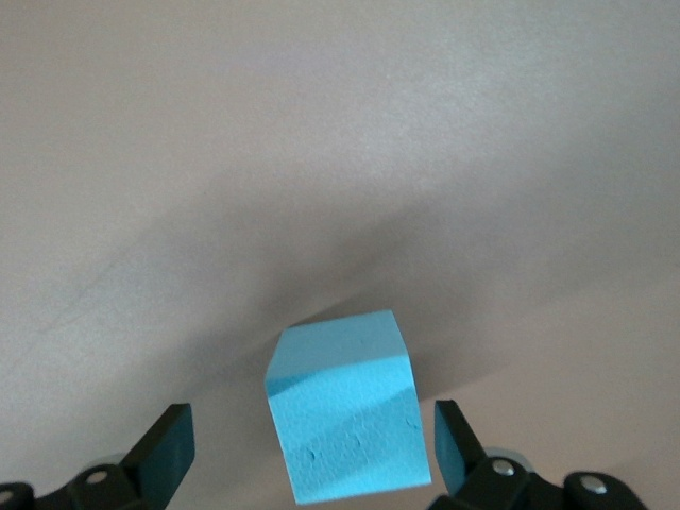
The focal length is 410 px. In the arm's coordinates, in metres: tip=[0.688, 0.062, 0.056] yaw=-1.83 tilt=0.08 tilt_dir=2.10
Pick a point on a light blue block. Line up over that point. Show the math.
Light blue block: at (338, 381)
Spot straight below the gripper: (315, 404)
Offset right in the picture: about 0.010 m
Offset up in the picture: about 0.010 m
Picture right, in the arm's axes = (cos(yaw), sin(yaw)) = (cos(-1.83), sin(-1.83)) = (-0.256, -0.967)
Picture up, in the arm's axes = (-sin(yaw), cos(yaw)) = (0.967, -0.256)
Move = offset right * picture right + offset up * picture up = 0.010 * (-0.256, -0.967) + 0.010 * (0.967, -0.256) = (0.007, -0.012) m
Target = tip + move = (0.688, 0.062) + (0.007, -0.012) = (0.695, 0.050) m
Length of the move = sqrt(0.007^2 + (-0.012)^2) = 0.014 m
Lined up to begin with (within 0.02 m)? 0.014 < 0.02, so yes
